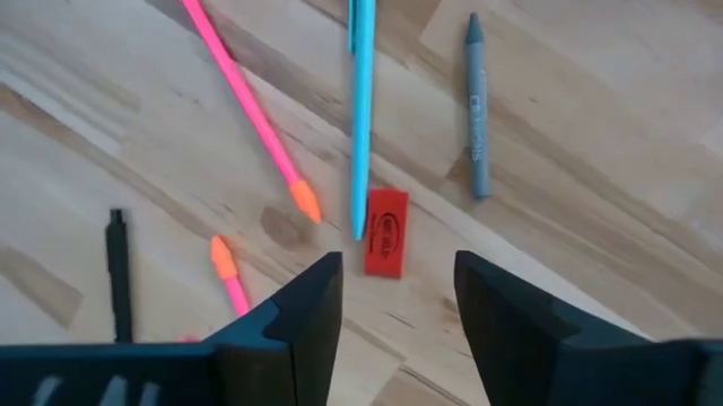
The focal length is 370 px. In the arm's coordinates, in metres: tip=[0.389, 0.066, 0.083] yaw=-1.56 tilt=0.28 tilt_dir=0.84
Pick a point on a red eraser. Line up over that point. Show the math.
Red eraser: at (384, 247)
Where the gripper would land: (423, 210)
Error right in the picture ≈ -0.020 m
Error up in the picture ≈ -0.021 m
Picture right, in the arm's axes = (cos(yaw), sin(yaw)) = (cos(-1.56), sin(-1.56)) = (0.011, -1.000)
Picture up, in the arm's axes = (-sin(yaw), cos(yaw)) = (1.000, 0.011)
Move = error right × picture right + error up × picture up = -0.020 × (0.011, -1.000) + (-0.021) × (1.000, 0.011) = (-0.021, 0.020) m
Target = tip + move = (0.389, 0.066) + (-0.021, 0.020) = (0.368, 0.086) m
Distance to move = √((-0.021)² + 0.020²) = 0.029 m
Lined up to begin with (within 0.02 m)? 0.029 ≥ 0.02, so no
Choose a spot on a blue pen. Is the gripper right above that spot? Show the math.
Blue pen: at (362, 114)
Where the gripper would land: (423, 210)
Error right in the picture ≈ -0.032 m
Error up in the picture ≈ 0.050 m
Picture right, in the arm's axes = (cos(yaw), sin(yaw)) = (cos(-1.56), sin(-1.56)) = (0.011, -1.000)
Picture up, in the arm's axes = (-sin(yaw), cos(yaw)) = (1.000, 0.011)
Move = error right × picture right + error up × picture up = -0.032 × (0.011, -1.000) + 0.050 × (1.000, 0.011) = (0.050, 0.033) m
Target = tip + move = (0.389, 0.066) + (0.050, 0.033) = (0.439, 0.099) m
Distance to move = √(0.050² + 0.033²) = 0.060 m
Lined up (within 0.02 m)? 0.060 ≥ 0.02, so no
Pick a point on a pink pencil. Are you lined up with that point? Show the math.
Pink pencil: at (251, 118)
Where the gripper would land: (423, 210)
Error right in the picture ≈ -0.093 m
Error up in the picture ≈ 0.048 m
Picture right, in the arm's axes = (cos(yaw), sin(yaw)) = (cos(-1.56), sin(-1.56)) = (0.011, -1.000)
Picture up, in the arm's axes = (-sin(yaw), cos(yaw)) = (1.000, 0.011)
Move = error right × picture right + error up × picture up = -0.093 × (0.011, -1.000) + 0.048 × (1.000, 0.011) = (0.047, 0.094) m
Target = tip + move = (0.389, 0.066) + (0.047, 0.094) = (0.436, 0.160) m
Distance to move = √(0.047² + 0.094²) = 0.105 m
Lined up (within 0.02 m)? 0.105 ≥ 0.02, so no
